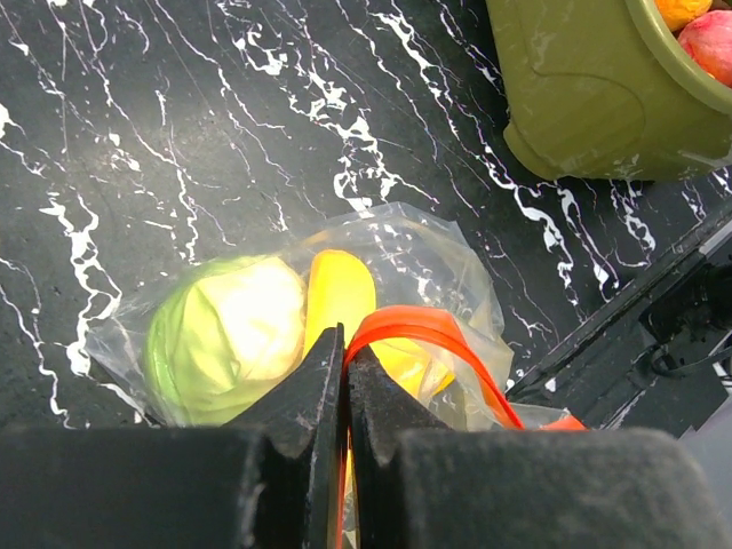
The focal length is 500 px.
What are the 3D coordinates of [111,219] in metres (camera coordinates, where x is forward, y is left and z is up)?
(0.314, 0.165, 0.036)

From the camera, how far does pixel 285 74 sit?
1.270 feet

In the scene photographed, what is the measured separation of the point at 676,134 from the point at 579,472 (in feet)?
1.297

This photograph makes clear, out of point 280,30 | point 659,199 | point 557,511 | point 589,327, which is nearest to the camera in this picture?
point 557,511

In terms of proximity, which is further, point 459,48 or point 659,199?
point 659,199

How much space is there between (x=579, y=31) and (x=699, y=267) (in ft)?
0.955

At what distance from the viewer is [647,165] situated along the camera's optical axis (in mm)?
416

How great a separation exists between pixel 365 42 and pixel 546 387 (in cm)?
32.8

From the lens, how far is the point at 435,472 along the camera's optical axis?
1.29 inches

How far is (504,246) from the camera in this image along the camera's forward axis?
0.428 metres

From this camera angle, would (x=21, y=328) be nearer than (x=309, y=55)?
Yes

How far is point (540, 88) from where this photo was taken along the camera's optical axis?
15.62 inches

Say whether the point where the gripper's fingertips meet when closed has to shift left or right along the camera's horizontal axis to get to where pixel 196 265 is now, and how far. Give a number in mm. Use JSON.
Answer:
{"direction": "left", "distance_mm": 107}

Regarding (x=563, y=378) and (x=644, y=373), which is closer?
(x=563, y=378)

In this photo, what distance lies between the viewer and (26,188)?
0.983ft

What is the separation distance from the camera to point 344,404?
8.9 centimetres

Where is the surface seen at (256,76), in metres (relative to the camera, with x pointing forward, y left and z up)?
(0.378, 0.084, 0.152)

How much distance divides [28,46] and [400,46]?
11.24 inches

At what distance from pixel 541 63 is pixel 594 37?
0.054 m

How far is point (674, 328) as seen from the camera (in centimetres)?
47.0

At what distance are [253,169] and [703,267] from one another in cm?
45.0

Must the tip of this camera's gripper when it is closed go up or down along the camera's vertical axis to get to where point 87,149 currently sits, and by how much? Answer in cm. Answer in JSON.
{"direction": "up", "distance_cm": 10.3}

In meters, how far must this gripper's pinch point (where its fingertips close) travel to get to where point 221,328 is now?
0.118

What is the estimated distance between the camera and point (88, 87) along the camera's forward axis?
32.8 centimetres

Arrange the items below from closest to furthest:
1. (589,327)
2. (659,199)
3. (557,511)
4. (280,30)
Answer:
(557,511) → (280,30) → (589,327) → (659,199)

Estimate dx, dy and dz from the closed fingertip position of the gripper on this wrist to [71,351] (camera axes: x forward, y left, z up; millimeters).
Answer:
(139, 170, -26)

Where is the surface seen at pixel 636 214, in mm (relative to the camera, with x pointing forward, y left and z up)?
(499, -270, 60)
